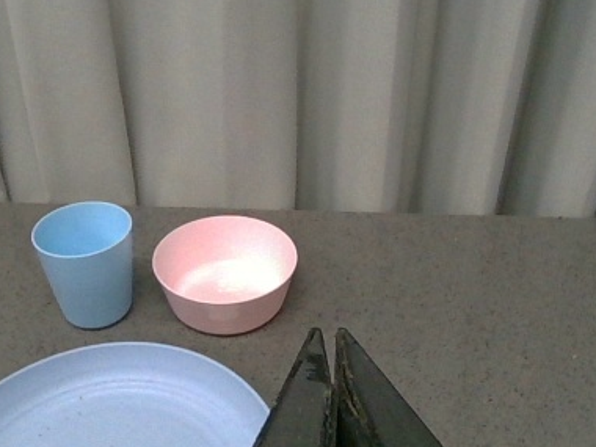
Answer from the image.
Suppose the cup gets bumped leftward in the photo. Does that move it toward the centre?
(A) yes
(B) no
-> (B) no
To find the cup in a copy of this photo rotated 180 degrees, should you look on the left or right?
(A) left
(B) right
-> (B) right
